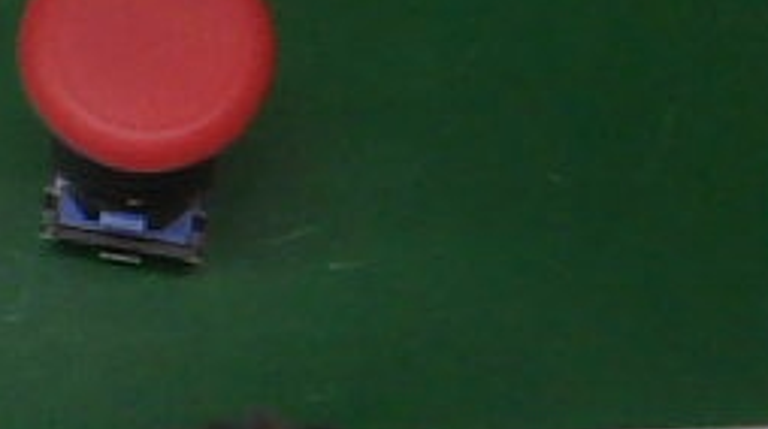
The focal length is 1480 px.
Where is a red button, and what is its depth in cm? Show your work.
Position in the image: (149, 31)
Opposite edges: (19, 49), (273, 49)
Size in the image = 273 - 19 = 254 px
Real size ≈ 4.1 cm
Depth = focal length × real size / size in the image = 1480 × 4.1 / 254 = 23.9 cm
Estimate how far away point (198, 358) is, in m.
0.284
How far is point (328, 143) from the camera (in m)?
0.298
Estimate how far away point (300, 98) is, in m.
0.301
